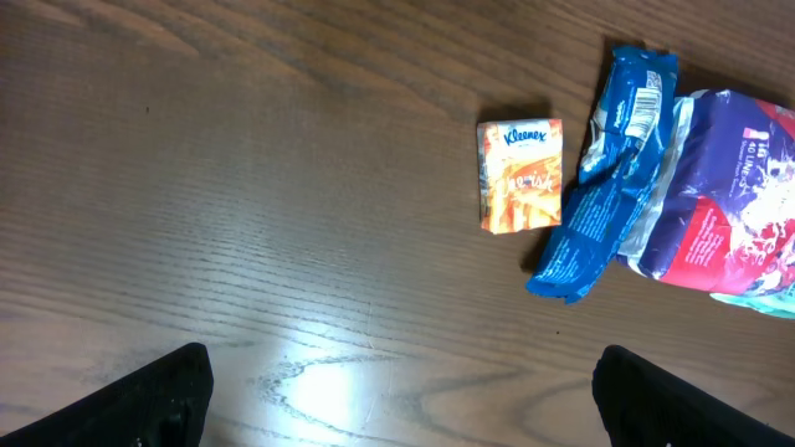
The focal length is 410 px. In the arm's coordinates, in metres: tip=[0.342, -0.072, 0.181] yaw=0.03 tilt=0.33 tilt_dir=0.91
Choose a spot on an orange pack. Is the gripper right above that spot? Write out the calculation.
Orange pack: pixel (519, 144)
Spot straight below the gripper: (339, 218)
Error right in the image: about 0.113 m
Error up in the image: about 0.052 m
Image right, in the arm's axes = (cos(yaw), sin(yaw)) = (cos(0.03), sin(0.03)) = (1.000, 0.030)
Image up, in the arm's axes = (-sin(yaw), cos(yaw)) = (-0.030, 1.000)
Move = error right * image right + error up * image up = 0.113 * (1.000, 0.030) + 0.052 * (-0.030, 1.000) = (0.111, 0.055) m
New position = tip + move = (0.342, -0.072) + (0.111, 0.055) = (0.453, -0.017) m
Length of the move = sqrt(0.111^2 + 0.055^2) = 0.124 m
Lined up (within 0.02 m)? 0.124 >= 0.02, so no
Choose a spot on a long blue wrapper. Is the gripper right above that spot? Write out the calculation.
Long blue wrapper: pixel (634, 116)
Spot straight below the gripper: (339, 218)
Error right in the image: about 0.193 m
Error up in the image: about 0.071 m
Image right, in the arm's axes = (cos(yaw), sin(yaw)) = (cos(0.03), sin(0.03)) = (1.000, 0.030)
Image up, in the arm's axes = (-sin(yaw), cos(yaw)) = (-0.030, 1.000)
Move = error right * image right + error up * image up = 0.193 * (1.000, 0.030) + 0.071 * (-0.030, 1.000) = (0.191, 0.077) m
New position = tip + move = (0.342, -0.072) + (0.191, 0.077) = (0.533, 0.005) m
Length of the move = sqrt(0.191^2 + 0.077^2) = 0.206 m
Lined up (within 0.02 m)? 0.206 >= 0.02, so no
